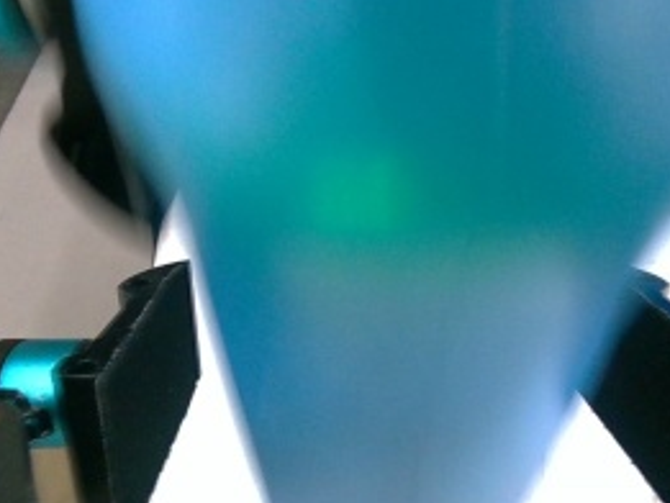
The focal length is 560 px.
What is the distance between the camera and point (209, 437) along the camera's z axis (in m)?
0.255

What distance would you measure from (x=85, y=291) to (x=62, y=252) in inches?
4.90

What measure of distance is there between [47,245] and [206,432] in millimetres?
1085

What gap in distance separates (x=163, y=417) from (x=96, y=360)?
0.019m

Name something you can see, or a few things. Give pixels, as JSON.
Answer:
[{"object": "blurred blue bottle", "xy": [424, 186]}]

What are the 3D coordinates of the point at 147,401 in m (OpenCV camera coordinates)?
(-0.027, 0.021, 0.078)

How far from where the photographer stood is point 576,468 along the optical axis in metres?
0.241

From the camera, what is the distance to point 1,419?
59 mm

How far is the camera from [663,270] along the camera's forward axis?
11.98 inches

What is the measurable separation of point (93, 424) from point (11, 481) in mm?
15

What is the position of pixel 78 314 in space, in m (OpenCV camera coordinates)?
(-0.501, 0.123, 1.074)

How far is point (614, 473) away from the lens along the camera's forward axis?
9.42 inches

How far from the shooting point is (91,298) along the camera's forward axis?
3.595 feet

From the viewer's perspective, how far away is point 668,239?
0.317 meters

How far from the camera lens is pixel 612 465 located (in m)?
0.241
